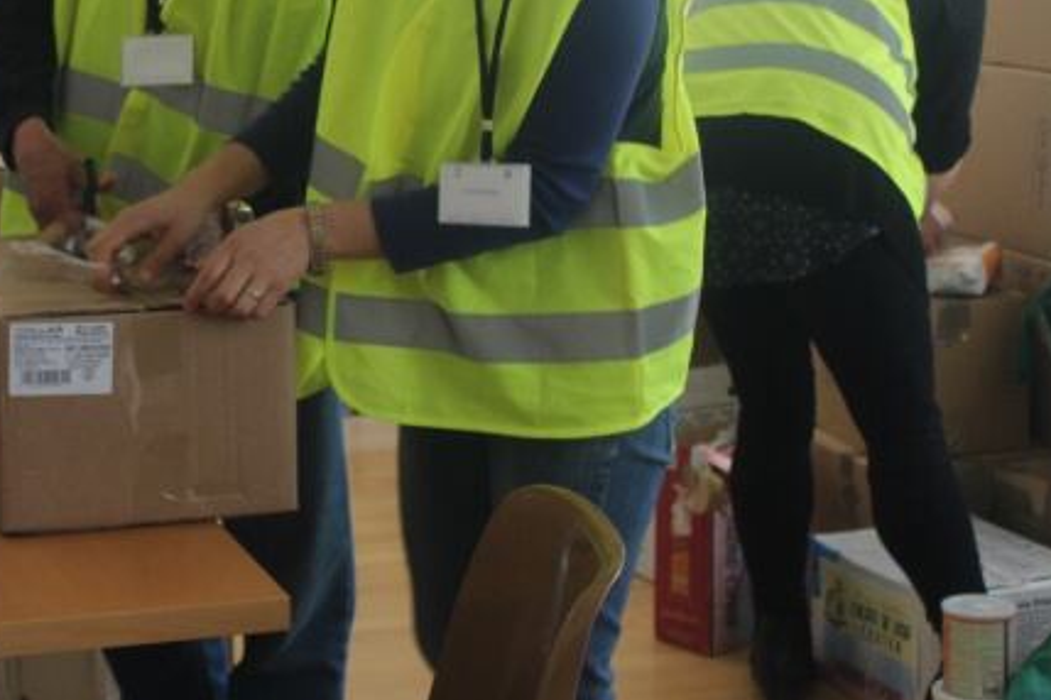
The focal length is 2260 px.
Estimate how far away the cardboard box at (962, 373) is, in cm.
378.3
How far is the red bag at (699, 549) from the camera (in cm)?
378.5
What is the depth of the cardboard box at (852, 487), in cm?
392.0
